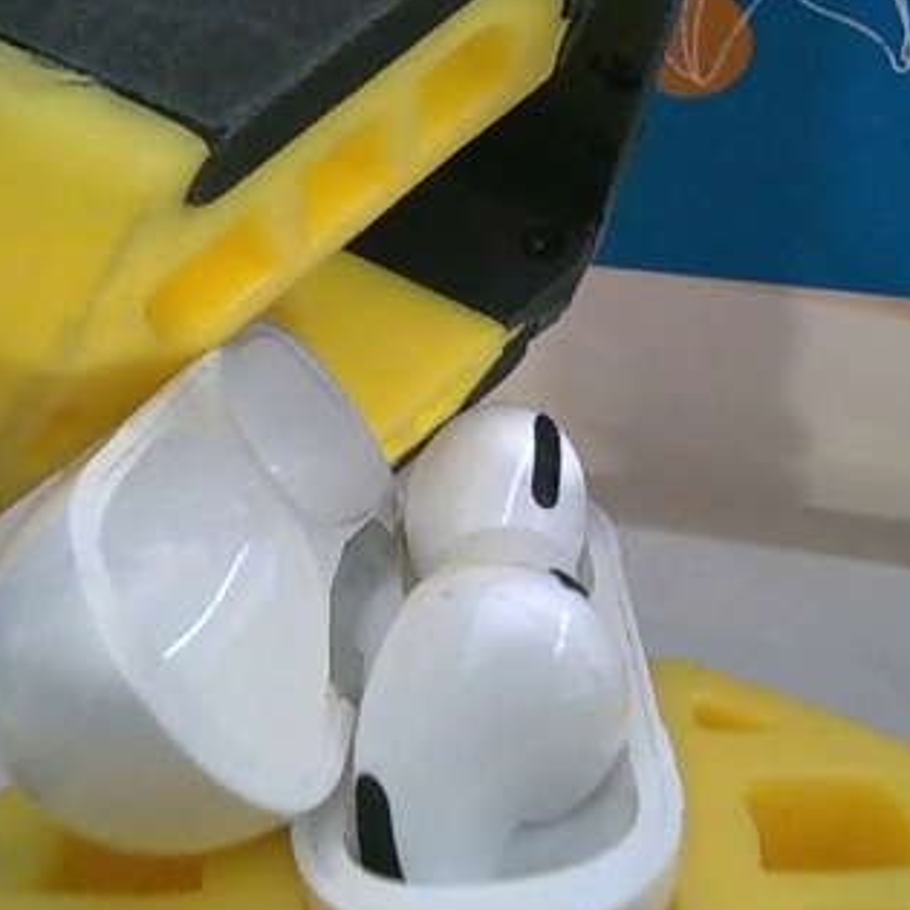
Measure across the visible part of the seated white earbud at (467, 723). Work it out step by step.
Real span ≈ 1.5 cm
Edges: (359, 723), (628, 723)
Span in pixels = 628 − 359 = 269 px
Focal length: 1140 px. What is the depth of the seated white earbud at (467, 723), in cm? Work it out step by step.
Depth = focal length × real span / span in pixels = 1140 × 1.5 / 269 = 6.4 cm
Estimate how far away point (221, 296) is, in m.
0.08
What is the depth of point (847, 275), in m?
0.62
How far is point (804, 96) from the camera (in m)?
0.59
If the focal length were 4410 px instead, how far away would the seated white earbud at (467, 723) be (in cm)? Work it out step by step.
Depth = focal length × real span / span in pixels = 4410 × 1.5 / 269 = 24.6 cm
